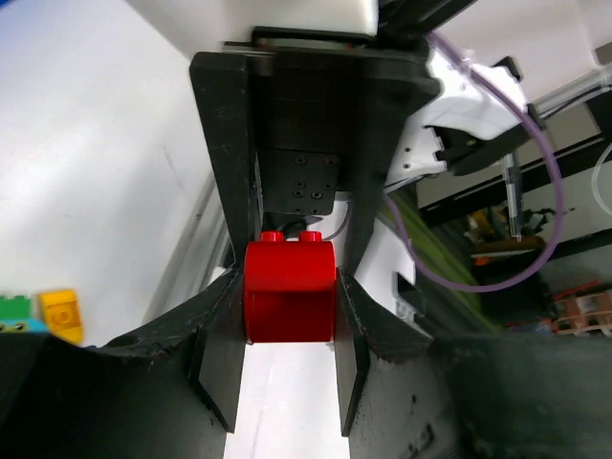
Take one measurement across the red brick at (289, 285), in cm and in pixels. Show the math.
Physical span ≈ 3.7 cm
Opposite edges: (289, 241), (289, 341)
Apparent span = 341 − 241 = 100 px
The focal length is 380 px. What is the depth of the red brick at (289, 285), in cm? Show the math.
Distance from the camera = focal length × physical span ÷ apparent span = 380 × 3.7 ÷ 100 = 14.1 cm
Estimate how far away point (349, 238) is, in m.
0.170
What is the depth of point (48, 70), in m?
0.487
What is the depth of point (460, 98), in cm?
32.5
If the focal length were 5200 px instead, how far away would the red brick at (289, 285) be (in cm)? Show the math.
Distance from the camera = focal length × physical span ÷ apparent span = 5200 × 3.7 ÷ 100 = 192.4 cm
